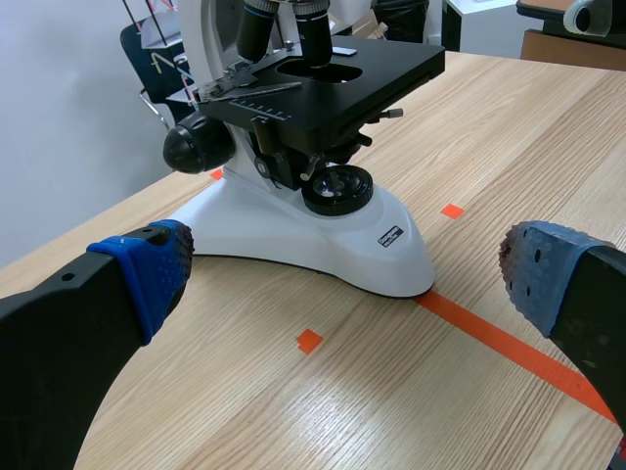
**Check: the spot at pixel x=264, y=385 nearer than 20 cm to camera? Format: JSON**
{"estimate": false}

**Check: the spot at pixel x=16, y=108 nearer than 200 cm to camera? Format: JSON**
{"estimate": true}

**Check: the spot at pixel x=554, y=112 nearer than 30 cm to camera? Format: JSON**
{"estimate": false}

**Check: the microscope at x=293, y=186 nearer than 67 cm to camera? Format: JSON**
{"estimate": true}

